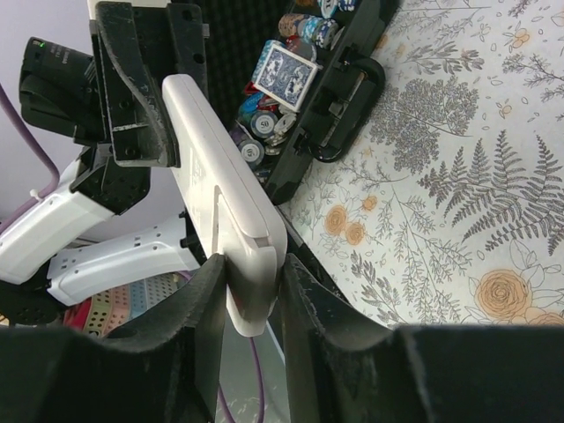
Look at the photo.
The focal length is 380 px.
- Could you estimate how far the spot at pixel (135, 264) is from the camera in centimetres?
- approximately 47.2 cm
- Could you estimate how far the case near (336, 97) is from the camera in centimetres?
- approximately 50.4 cm
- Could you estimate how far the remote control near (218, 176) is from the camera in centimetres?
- approximately 13.9 cm
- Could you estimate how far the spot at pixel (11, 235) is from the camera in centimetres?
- approximately 39.8 cm
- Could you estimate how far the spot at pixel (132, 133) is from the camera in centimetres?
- approximately 23.9 cm
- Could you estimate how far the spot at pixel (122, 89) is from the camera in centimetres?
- approximately 23.6 cm
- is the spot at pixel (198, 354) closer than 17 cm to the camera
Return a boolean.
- true
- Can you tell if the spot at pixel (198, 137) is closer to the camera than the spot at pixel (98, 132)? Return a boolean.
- true
